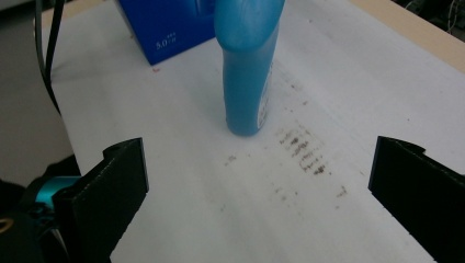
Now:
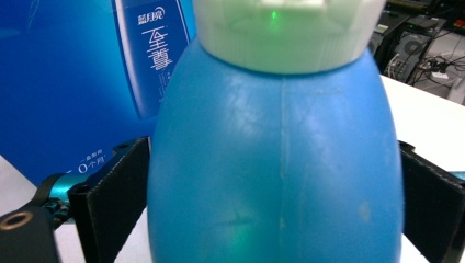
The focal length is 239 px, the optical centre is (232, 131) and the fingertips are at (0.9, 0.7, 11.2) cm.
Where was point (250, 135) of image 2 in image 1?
[240, 3]
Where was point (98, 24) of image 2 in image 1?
out of view
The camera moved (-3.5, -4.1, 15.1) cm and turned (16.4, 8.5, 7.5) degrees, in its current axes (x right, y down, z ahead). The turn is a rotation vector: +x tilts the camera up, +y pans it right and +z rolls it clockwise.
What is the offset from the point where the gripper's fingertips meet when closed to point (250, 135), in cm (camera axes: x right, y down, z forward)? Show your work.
Match in image 1: (240, 3)
Lens distortion: small
Without the rotation = (240, 3) rotated by (-16.4, -8.5, -7.5) degrees = (194, 83)
Parallax in x = 194 − 250 = -56 px
Pixels from centre = 194 − 232 = -38 px
Depth = (focal length × move right − pixels from centre × move ahead) / parallax = (239 × (-3.5) − (-38) × 15.1) / (-56) = (-836.5 − (-573.8)) / (-56) = -262.7 / (-56) = 4.7 cm
Right of the camera = (x − centre x) × depth / focal length = (250 − 232) × 4.7 / 239 = 0.4 cm
Down from the camera = (y − centre y) × depth / focal length = (135 − 131) × 4.7 / 239 = 0.1 cm
Offset = (right, down, depth) − fingertips = (0.4, 0.1, 4.7) − (0.9, 0.7, 11.2) = (-0.5, -0.6, -6.5) cm
Between the fingers? no
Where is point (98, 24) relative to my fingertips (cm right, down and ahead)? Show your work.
Match in image 1: out of view, so can't triangulate
Depth by eye ≈ 15.2 cm
Right of the camera = (x − centre x) × depth / focal length = (98 − 232) × 15.2 / 239 = -8.5 cm
Down from the camera = (y − centre y) × depth / focal length = (24 − 131) × 15.2 / 239 = -6.8 cm
Offset = (right, down, depth) − fingertips = (-8.5, -6.8, 15.2) − (0.9, 0.7, 11.2) = (-9.4, -7.5, 4.0) cm
Between the fingers? no
